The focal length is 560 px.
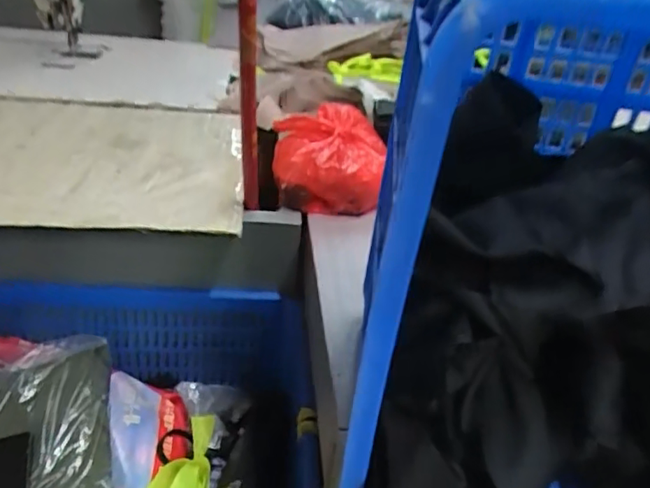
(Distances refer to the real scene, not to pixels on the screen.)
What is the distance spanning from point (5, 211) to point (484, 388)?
2.193 ft

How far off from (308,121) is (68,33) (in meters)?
0.773

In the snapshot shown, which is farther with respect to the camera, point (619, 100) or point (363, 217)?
point (363, 217)

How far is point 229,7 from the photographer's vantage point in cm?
179.8

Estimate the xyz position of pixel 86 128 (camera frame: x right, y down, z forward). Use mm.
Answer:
(-439, -213, 1029)

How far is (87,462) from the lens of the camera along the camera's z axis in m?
0.749

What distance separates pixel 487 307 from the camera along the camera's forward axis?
0.370 m

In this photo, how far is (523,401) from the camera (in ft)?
1.535

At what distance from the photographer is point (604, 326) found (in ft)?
1.310

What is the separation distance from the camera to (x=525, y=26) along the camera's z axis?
0.495 metres

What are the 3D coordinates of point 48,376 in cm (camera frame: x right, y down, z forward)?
(-39.3, 18.8, 79.6)

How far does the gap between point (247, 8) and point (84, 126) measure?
53.5 cm

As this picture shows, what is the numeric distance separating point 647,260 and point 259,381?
2.421 feet

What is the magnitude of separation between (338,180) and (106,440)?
507mm

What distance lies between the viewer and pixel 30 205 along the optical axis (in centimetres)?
76.7

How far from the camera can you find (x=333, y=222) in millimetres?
862

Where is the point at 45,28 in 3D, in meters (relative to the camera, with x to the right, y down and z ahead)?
(-0.643, -0.497, 1.289)

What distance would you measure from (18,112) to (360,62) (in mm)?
798

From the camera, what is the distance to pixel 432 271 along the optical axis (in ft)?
1.236

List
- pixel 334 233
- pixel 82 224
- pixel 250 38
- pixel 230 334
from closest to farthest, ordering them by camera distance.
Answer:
pixel 250 38, pixel 82 224, pixel 334 233, pixel 230 334

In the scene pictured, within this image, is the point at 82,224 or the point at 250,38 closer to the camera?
the point at 250,38

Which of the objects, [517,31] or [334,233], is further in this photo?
[334,233]

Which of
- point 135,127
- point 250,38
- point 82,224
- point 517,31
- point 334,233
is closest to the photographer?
point 517,31
